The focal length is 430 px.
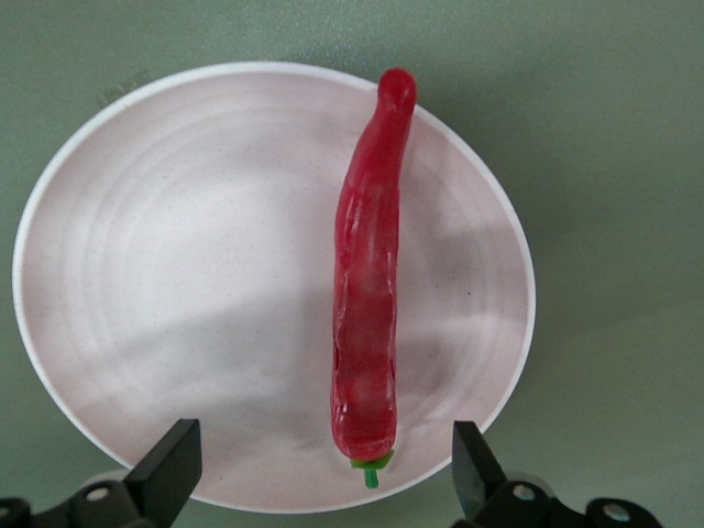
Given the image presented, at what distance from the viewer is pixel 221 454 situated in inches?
8.16

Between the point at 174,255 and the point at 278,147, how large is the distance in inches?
2.50

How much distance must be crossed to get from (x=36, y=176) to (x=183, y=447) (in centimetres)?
12.1

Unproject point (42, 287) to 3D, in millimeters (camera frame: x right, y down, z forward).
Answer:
(-119, 7, 161)

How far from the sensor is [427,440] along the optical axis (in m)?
0.201

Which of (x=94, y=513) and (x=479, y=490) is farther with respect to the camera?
(x=479, y=490)

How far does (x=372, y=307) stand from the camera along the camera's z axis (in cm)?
15.9

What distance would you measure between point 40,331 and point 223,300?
2.74 inches

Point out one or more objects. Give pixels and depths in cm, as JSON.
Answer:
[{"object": "chili", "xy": [370, 275], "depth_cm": 15.3}, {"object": "pink plate", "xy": [166, 275], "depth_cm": 17.9}]

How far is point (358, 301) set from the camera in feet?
0.515

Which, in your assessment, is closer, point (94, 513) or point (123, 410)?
point (94, 513)

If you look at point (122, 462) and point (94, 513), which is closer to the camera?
point (94, 513)

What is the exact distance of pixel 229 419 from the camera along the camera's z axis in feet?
0.682

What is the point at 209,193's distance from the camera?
16.6 cm

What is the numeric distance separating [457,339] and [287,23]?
0.469 ft

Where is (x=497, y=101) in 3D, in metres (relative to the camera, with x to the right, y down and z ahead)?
(0.054, -0.064, 0.161)

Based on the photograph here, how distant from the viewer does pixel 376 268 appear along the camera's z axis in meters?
0.152

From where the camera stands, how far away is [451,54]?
0.507 ft
